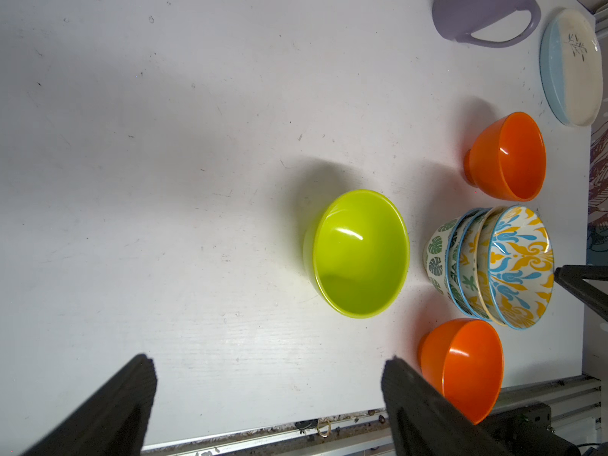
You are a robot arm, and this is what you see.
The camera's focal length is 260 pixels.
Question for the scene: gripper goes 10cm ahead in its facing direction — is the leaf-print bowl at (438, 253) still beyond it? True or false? True
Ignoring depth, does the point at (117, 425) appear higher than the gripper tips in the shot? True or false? False.
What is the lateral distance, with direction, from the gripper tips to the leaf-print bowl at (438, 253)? 19.6cm to the right or so.
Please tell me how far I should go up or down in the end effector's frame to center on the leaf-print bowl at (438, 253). It's 7.6cm down.
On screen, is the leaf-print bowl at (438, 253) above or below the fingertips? In the picture, the leaf-print bowl at (438, 253) is above the fingertips.
